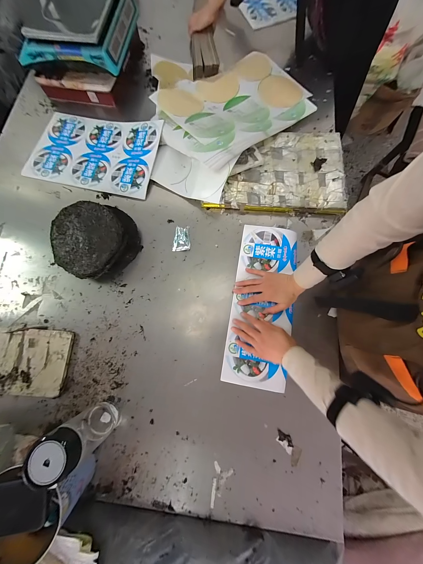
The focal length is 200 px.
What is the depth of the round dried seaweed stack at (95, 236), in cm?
55.9
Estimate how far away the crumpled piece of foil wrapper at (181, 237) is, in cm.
59.7
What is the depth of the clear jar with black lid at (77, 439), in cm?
39.8
